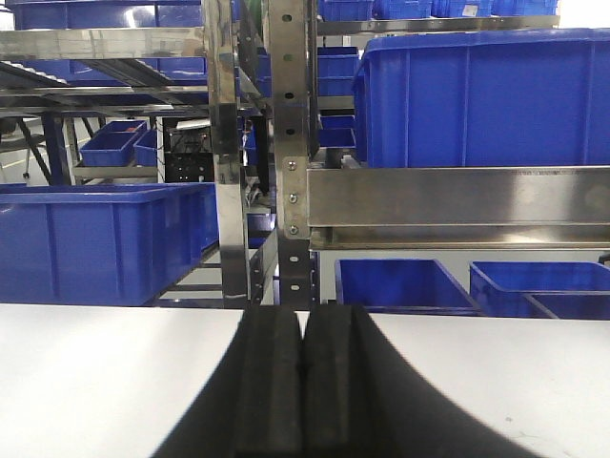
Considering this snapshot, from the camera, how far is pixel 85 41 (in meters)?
0.630

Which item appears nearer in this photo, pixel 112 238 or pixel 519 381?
pixel 519 381

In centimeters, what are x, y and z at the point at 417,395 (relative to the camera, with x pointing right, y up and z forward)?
(1.8, -2.9, 7.6)

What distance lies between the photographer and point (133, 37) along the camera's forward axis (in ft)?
2.056

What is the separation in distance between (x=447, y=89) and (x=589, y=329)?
320 millimetres

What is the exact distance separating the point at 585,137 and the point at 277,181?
1.288ft

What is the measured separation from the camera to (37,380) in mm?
472

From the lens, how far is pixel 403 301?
1.365 metres

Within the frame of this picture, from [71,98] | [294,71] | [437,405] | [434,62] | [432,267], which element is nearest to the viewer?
[437,405]

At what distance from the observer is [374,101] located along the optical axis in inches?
22.49

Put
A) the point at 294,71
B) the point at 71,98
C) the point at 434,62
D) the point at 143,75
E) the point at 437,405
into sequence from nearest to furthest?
the point at 437,405, the point at 434,62, the point at 294,71, the point at 143,75, the point at 71,98

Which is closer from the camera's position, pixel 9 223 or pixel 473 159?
pixel 473 159

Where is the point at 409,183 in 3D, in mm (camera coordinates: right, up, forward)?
(124, 37, 555)

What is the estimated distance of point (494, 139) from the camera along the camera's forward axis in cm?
55.2

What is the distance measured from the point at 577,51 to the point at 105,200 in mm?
631

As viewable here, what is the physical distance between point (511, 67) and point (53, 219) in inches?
25.47

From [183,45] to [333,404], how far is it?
0.626m

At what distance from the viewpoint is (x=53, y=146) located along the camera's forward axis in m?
1.397

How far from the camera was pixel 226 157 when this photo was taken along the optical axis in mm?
663

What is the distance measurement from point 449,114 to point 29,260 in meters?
0.629

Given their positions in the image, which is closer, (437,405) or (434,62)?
(437,405)

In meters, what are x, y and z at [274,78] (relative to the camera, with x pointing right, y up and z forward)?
(-0.041, 0.188, 0.649)

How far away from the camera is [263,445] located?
6.7 cm
